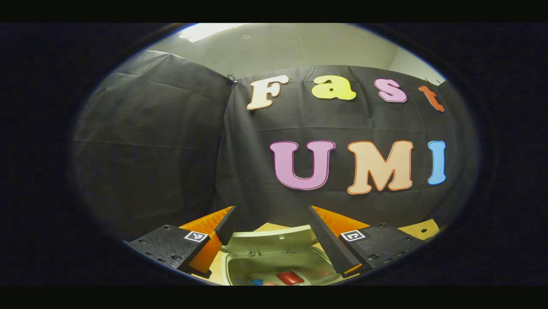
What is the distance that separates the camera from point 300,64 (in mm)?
746

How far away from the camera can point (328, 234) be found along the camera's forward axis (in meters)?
0.079

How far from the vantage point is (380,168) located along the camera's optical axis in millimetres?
456

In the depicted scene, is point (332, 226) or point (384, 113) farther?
point (384, 113)

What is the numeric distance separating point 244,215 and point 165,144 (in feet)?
2.132

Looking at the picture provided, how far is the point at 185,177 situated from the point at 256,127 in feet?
1.592

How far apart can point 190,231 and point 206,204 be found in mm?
697

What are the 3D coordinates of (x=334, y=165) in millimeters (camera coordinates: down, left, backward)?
(49, -271, -559)

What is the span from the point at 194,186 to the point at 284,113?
2.080 feet

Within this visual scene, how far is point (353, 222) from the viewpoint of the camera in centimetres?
9.1

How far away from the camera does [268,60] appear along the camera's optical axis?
0.854m

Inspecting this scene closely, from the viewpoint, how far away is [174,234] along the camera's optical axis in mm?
60

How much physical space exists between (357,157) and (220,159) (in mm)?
735

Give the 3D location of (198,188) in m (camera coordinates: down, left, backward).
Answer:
(0.189, 0.393, -0.610)

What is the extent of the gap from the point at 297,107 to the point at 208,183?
0.670 m

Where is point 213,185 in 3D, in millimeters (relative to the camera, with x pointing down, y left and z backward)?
(189, 349, -707)

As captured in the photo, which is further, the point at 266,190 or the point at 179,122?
the point at 266,190

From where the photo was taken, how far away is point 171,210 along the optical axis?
17.31 inches

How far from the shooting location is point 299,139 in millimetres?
630

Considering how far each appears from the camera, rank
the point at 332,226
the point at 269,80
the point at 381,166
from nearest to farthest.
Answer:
the point at 332,226 → the point at 381,166 → the point at 269,80

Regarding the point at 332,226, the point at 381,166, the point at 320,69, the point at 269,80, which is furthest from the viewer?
the point at 269,80

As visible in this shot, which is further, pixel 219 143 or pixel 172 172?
pixel 219 143

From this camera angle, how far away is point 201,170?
0.633 m
